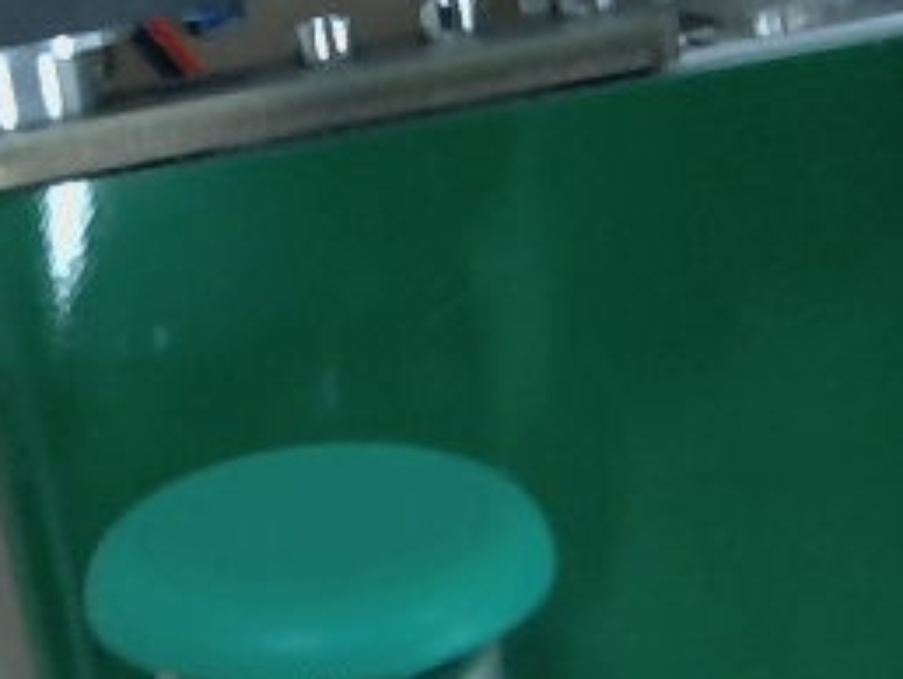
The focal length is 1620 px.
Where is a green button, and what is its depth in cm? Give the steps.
Position in the image: (295, 572)
Opposite edges: (92, 568), (551, 568)
Size in pixels = 551 − 92 = 459 px
Real size ≈ 4.2 cm
Depth = focal length × real size / size in pixels = 1620 × 4.2 / 459 = 14.8 cm
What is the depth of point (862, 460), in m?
0.182
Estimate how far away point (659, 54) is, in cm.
16.8
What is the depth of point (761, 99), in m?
0.172
